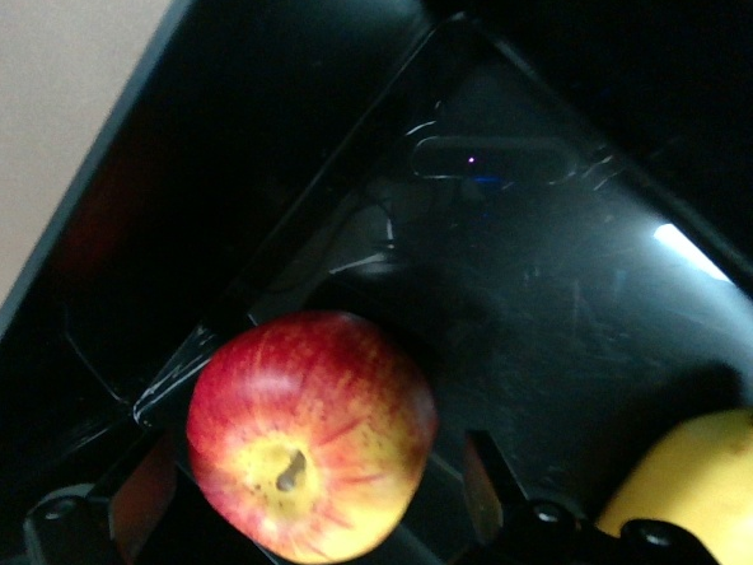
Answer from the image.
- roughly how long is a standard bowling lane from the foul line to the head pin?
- it's 60 feet, or about 18 meters.
- distance camera the red-and-yellow apple seen at [307, 433]
- Somewhere near 125 millimeters.
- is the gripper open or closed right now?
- it's open, with its two fingers spread apart.
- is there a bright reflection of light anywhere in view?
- yes, there's a bright white streak of light on the right side.
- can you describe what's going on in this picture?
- a red and yellow apple is sitting in a shiny black tray or bin, near the gripper's fingers. a smooth yellow object, partly cut off, is in the lower right corner. a plain beige surface shows outside the bin at the upper left.
